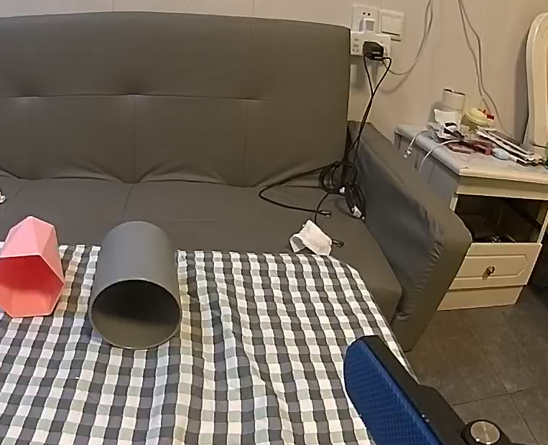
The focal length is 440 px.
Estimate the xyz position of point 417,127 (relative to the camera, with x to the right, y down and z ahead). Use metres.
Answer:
(0.479, -0.297, 1.370)

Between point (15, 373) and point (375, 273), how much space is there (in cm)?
73.6

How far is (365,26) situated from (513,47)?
0.61 m

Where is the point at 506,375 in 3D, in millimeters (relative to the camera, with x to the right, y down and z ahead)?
(679, 417, 1073)

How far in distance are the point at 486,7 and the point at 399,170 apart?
777 millimetres

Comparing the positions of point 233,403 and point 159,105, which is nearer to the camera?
point 233,403

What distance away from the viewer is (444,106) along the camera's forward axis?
128.9 centimetres

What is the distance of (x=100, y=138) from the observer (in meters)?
1.08

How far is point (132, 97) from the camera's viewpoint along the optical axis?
1070 millimetres

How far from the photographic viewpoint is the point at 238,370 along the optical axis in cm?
32.4

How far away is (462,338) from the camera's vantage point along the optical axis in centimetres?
120.1

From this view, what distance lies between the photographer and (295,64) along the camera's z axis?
1130 mm

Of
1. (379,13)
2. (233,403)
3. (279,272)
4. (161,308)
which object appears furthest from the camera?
(379,13)

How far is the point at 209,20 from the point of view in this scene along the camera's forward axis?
1055 millimetres

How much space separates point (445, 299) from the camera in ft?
4.22

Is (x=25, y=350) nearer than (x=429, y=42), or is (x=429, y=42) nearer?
(x=25, y=350)

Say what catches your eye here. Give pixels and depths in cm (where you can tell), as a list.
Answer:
- nightstand [489, 199]
- pink faceted cup [28, 272]: 32.8 cm
- grey cup [136, 292]
- grey sofa [148, 127]: 109.7 cm

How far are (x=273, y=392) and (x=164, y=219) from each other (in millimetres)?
706
